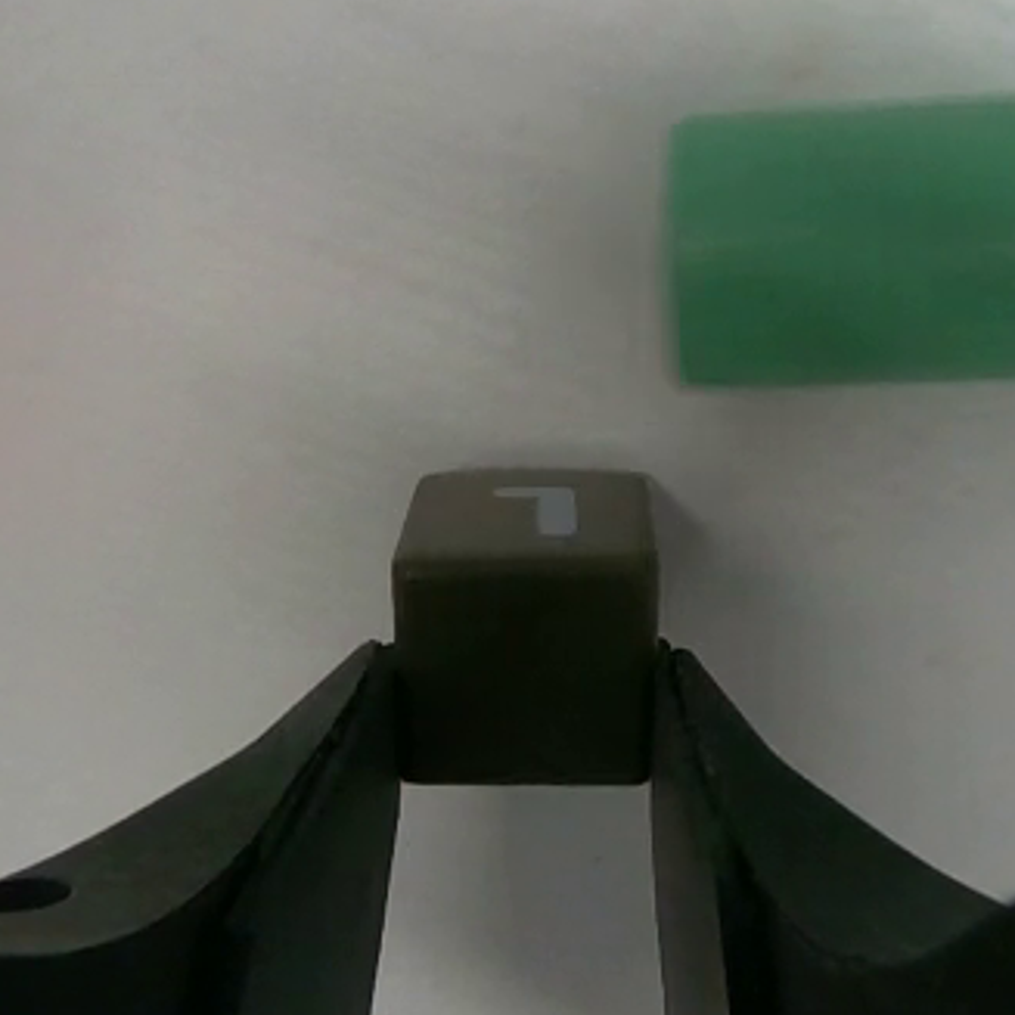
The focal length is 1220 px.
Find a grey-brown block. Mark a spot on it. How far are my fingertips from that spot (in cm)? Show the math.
Where the fingertips would meet: pixel (529, 675), depth ≈ 14.9 cm
Grey-brown block: pixel (523, 566), depth ≈ 13.0 cm
Forward = object depth - fingertip depth = 13.0 - 14.9 = -1.9 cm
Right of the fingertips ≈ 0.0 cm
Down from the fingertips ≈ -1.4 cm
Distance = √(forward² + right² + down²) = √((-1.9)² + 0.0² + (-1.4)²) = 2.4 cm
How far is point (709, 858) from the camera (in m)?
0.088
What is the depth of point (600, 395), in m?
0.157
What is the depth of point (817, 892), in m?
0.076
